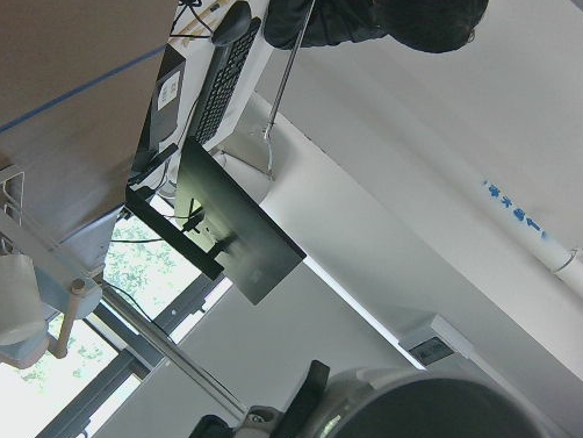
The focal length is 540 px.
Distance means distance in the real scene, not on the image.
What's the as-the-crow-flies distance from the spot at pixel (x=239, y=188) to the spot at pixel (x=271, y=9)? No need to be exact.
0.50 metres

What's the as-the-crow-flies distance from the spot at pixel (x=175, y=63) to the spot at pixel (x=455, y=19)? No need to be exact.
0.56 metres

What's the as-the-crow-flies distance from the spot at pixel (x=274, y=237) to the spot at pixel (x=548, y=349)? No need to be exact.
1.84 metres

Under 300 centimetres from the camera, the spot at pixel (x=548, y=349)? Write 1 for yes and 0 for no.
1

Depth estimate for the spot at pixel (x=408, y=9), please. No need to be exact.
1.09 metres

